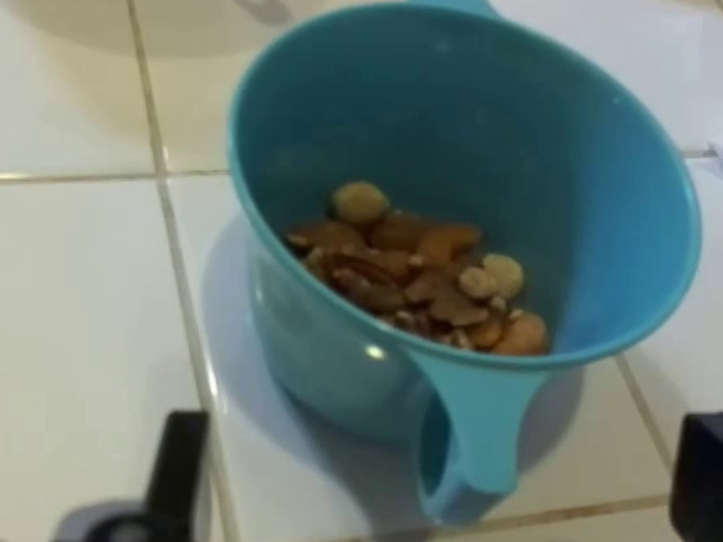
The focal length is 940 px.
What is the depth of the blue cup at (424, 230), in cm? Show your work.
Physical size ≈ 10.0 cm
Endpoints: (282, 390), (581, 55)
Apparent size = √((581 − 282)² + (390 − 55)²) = 449 px
Depth = focal length × physical size ÷ apparent size = 940 × 10.0 ÷ 449 = 20.9 cm
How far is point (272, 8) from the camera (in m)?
0.306
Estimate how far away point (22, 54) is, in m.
0.273
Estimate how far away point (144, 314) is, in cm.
22.9
